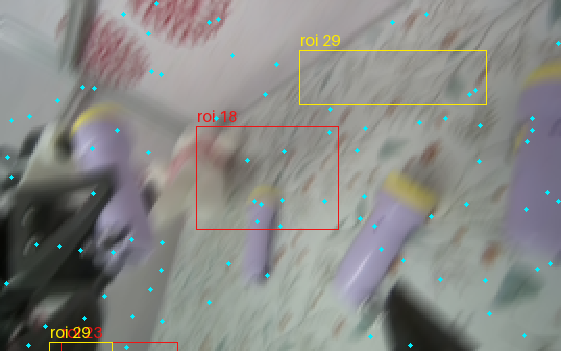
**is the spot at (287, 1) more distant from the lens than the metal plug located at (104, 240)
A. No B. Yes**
B

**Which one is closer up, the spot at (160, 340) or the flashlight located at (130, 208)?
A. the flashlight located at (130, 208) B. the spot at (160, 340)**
A

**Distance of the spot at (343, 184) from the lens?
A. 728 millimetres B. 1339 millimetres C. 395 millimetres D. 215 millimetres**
C

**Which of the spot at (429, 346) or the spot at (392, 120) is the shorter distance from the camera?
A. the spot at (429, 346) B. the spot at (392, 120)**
A

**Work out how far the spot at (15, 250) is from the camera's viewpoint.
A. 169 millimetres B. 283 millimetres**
A

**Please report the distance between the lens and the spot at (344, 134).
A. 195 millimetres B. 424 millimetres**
B

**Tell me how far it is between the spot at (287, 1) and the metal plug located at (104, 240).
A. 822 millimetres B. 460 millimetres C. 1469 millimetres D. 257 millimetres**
B

